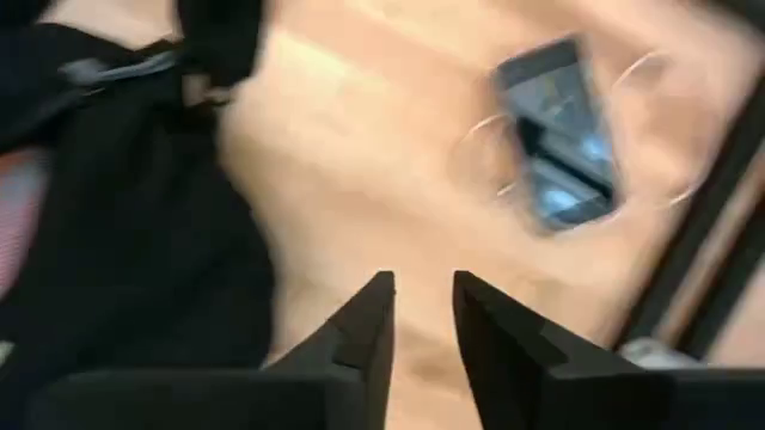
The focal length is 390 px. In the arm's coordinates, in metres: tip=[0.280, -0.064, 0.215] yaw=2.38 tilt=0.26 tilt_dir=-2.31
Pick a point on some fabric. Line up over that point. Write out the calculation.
Fabric: pixel (141, 292)
Where the gripper would land: (397, 212)
Error right in the picture ~ -0.138 m
Error up in the picture ~ -0.031 m
Picture right, in the arm's axes = (cos(yaw), sin(yaw)) = (cos(2.38), sin(2.38)) = (-0.724, 0.690)
Picture up, in the arm's axes = (-sin(yaw), cos(yaw)) = (-0.690, -0.724)
Move = error right * picture right + error up * picture up = -0.138 * (-0.724, 0.690) + (-0.031) * (-0.690, -0.724) = (0.121, -0.073) m
Goal = tip + move = (0.280, -0.064) + (0.121, -0.073) = (0.401, -0.137) m
Distance to move = sqrt(0.121**2 + (-0.073)**2) = 0.141 m
Lined up before the move (within 0.02 m)? 0.141 >= 0.02, so no
